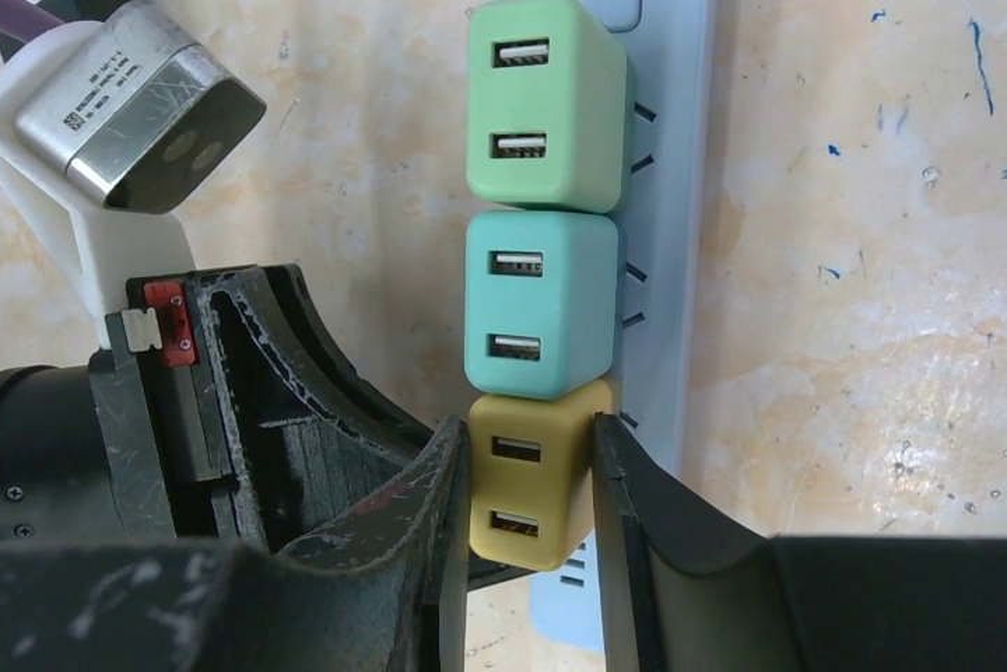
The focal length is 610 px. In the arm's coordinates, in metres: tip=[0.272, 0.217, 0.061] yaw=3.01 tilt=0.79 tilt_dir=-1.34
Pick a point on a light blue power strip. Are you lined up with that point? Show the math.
Light blue power strip: at (666, 280)
Spot straight below the gripper: (543, 423)
Error right in the image ≈ 0.025 m
Error up in the image ≈ 0.035 m
Image right, in the arm's axes = (cos(yaw), sin(yaw)) = (cos(3.01), sin(3.01)) = (-0.991, 0.131)
Image up, in the arm's axes = (-sin(yaw), cos(yaw)) = (-0.131, -0.991)
Move = error right * image right + error up * image up = 0.025 * (-0.991, 0.131) + 0.035 * (-0.131, -0.991) = (-0.029, -0.031) m
Target = tip + move = (0.272, 0.217) + (-0.029, -0.031) = (0.243, 0.186) m
Distance to move = sqrt((-0.029)^2 + (-0.031)^2) = 0.042 m
Lined up (within 0.02 m)? 0.042 >= 0.02, so no
